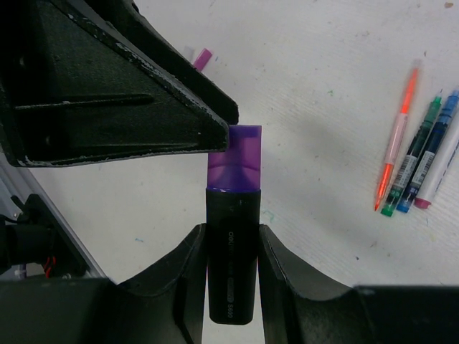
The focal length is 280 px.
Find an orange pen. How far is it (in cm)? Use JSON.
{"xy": [402, 117], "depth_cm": 25.4}
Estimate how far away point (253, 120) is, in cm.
33.2
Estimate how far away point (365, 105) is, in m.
0.278
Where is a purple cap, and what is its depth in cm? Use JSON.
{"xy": [233, 168], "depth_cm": 13.0}
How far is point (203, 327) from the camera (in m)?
0.334
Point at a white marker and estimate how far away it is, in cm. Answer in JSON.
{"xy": [447, 150], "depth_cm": 23.6}
